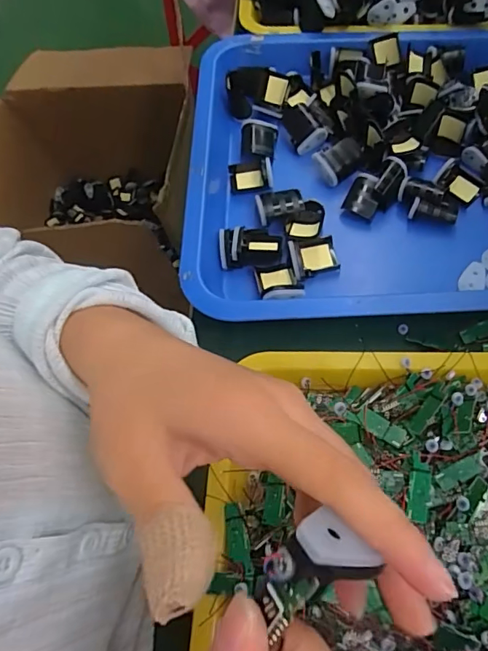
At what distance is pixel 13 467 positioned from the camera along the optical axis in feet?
0.710

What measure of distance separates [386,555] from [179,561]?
0.055 meters

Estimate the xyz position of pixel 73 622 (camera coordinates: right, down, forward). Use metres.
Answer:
(-0.067, 0.125, 0.229)

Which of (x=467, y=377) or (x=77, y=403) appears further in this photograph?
(x=467, y=377)

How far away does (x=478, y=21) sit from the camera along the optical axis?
465 millimetres

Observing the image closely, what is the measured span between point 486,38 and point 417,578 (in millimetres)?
563

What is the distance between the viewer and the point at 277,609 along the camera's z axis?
0.135m

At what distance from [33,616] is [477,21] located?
24.33 inches

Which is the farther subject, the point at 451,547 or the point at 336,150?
the point at 336,150

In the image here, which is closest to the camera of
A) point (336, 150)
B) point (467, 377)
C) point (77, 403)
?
point (77, 403)

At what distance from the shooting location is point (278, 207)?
1.386 ft

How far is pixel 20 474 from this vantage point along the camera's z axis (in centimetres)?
21.7

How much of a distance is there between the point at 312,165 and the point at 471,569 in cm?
36.2

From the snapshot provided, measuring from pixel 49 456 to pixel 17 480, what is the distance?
1.6cm

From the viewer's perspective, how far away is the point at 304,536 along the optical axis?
0.132 m

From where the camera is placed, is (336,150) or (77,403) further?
(336,150)

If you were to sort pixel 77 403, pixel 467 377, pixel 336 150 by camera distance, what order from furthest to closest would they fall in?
pixel 336 150, pixel 467 377, pixel 77 403

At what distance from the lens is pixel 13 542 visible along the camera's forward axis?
0.204 meters

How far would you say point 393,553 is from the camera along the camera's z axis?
0.425 feet

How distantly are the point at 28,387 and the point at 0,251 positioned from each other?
11.9cm

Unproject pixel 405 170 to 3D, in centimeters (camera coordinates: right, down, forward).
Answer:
(15.4, -14.5, 41.1)

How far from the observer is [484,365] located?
32.7 centimetres

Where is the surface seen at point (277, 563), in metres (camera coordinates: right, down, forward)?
(0.012, 0.065, 0.135)
